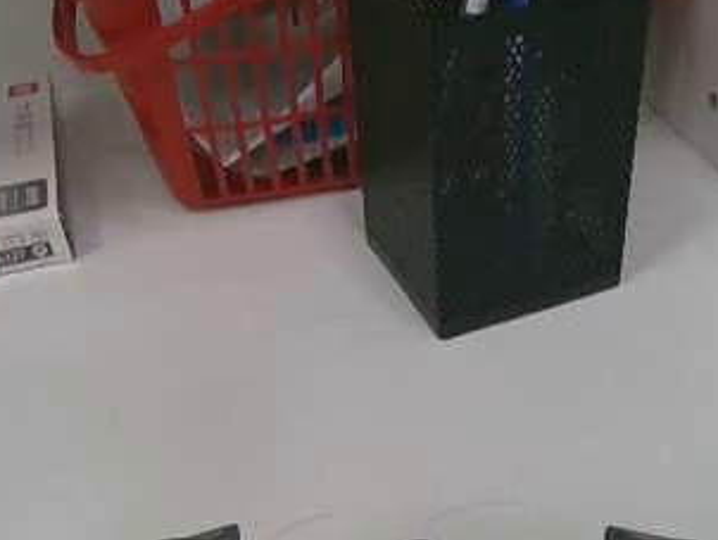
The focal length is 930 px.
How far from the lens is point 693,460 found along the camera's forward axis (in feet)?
0.859

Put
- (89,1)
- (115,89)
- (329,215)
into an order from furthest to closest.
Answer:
(115,89), (329,215), (89,1)

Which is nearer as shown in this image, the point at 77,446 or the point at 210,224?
the point at 77,446

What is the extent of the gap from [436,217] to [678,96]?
0.181m

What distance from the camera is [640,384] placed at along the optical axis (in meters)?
0.289

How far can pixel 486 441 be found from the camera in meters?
0.275

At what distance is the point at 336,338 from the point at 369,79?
87mm

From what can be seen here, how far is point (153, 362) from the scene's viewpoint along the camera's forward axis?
31.9 cm

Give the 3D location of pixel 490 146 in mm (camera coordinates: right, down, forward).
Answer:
(40, -37, 282)

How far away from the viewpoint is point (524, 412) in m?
0.284

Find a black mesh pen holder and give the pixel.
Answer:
(500,127)

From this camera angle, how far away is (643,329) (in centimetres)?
31.2

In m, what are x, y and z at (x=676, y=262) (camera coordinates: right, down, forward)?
(0.117, -0.002, 0.341)

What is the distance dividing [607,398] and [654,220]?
0.106 m

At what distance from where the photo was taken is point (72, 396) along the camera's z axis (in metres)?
0.309

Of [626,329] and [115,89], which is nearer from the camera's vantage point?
[626,329]

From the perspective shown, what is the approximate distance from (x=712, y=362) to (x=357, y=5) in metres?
0.161

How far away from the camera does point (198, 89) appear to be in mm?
357
